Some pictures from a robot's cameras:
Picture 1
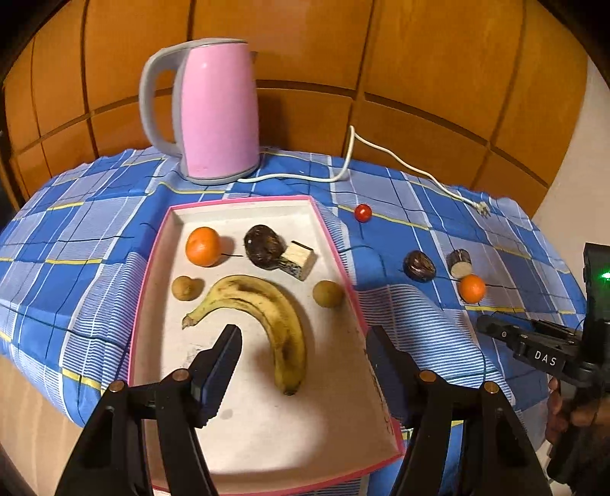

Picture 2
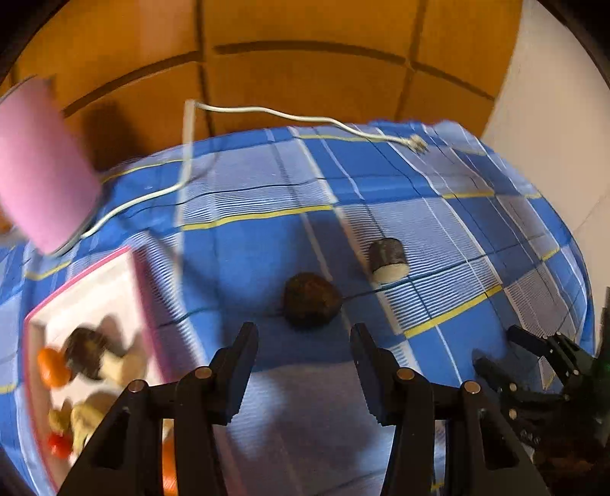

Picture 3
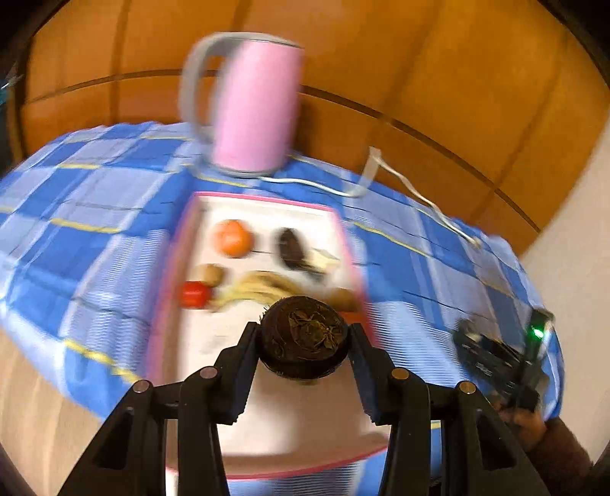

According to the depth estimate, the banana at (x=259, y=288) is 21.6cm from the camera.
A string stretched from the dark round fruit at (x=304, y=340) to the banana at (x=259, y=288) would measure 12.0cm.
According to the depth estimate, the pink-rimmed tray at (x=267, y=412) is 16.3cm from the camera.
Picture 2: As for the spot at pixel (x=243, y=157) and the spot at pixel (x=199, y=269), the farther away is the spot at pixel (x=243, y=157).
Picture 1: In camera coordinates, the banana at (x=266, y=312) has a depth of 18.3cm.
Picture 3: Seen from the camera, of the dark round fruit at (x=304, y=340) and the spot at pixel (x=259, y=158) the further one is the spot at pixel (x=259, y=158).
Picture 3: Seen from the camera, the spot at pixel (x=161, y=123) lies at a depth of 46.3cm.
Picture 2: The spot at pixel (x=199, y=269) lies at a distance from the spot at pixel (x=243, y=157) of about 18.7cm.
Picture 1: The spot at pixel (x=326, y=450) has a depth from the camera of 13.4cm.
